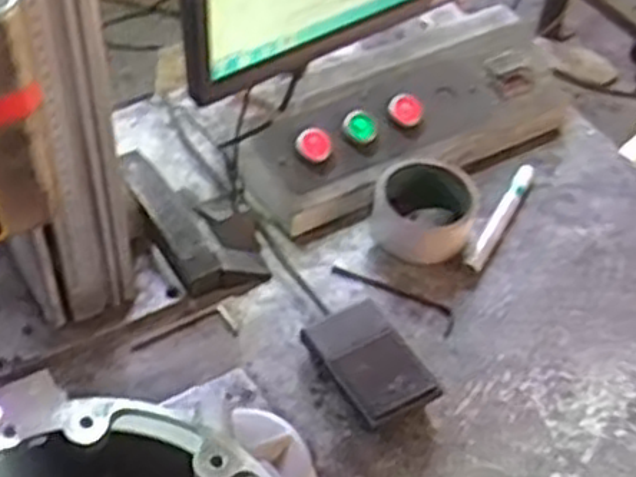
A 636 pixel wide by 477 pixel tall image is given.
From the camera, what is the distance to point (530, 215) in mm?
882

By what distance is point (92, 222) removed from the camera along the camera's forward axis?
666mm

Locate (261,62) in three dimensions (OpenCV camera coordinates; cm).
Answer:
(-3.9, -11.8, 63.0)

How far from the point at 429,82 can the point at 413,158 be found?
0.097m

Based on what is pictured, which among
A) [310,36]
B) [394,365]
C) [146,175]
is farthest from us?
[146,175]

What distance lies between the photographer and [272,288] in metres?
0.786

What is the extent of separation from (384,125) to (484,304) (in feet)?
0.663

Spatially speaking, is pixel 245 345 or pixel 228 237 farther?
pixel 228 237

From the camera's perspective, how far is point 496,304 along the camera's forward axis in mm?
802

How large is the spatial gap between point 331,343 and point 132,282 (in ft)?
0.579

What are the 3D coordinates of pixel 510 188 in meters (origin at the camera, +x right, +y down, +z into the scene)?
(0.183, -0.046, 0.892)

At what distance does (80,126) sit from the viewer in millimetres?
596

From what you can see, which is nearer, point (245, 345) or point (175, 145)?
point (245, 345)

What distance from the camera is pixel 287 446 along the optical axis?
0.610 m

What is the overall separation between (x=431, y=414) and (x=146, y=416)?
260 mm

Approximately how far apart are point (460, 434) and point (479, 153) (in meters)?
0.309

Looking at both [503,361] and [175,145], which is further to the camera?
[175,145]

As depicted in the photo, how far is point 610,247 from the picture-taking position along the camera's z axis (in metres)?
0.867

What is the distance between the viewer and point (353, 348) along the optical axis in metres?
0.719

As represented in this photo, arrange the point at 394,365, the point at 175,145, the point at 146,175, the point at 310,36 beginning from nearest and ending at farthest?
the point at 310,36 → the point at 394,365 → the point at 146,175 → the point at 175,145

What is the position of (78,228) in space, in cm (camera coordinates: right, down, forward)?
(-17.6, -0.7, 66.5)

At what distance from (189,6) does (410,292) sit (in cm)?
34.0

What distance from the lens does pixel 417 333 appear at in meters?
0.765
